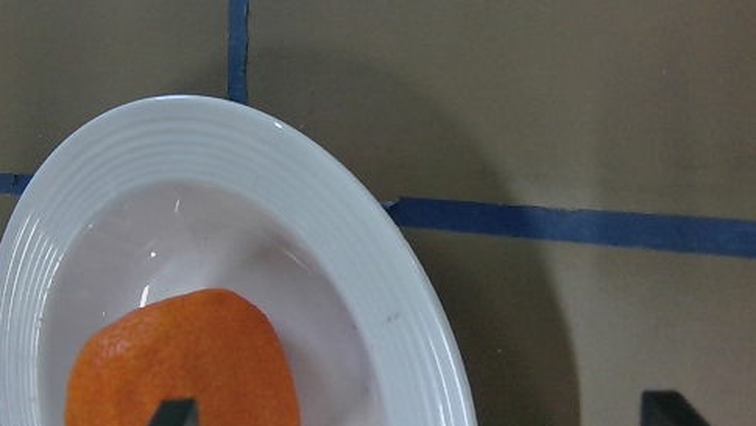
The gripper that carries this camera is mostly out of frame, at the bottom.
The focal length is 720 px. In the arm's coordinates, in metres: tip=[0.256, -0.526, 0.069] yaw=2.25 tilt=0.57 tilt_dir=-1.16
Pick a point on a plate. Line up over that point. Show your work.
Plate: pixel (176, 195)
Where the gripper would land: (521, 351)
Gap right in the picture ≈ -0.118 m
Gap up in the picture ≈ 0.049 m
Picture right, in the arm's axes = (cos(yaw), sin(yaw)) = (cos(2.25), sin(2.25)) = (-0.628, 0.778)
Picture up, in the arm's axes = (-sin(yaw), cos(yaw)) = (-0.778, -0.628)
Move = gap right × picture right + gap up × picture up = -0.118 × (-0.628, 0.778) + 0.049 × (-0.778, -0.628) = (0.036, -0.123) m
Target = tip + move = (0.256, -0.526) + (0.036, -0.123) = (0.292, -0.649) m
Distance to move = √(0.036² + (-0.123)²) = 0.128 m
Lined up already (within 0.02 m)? 0.128 ≥ 0.02, so no
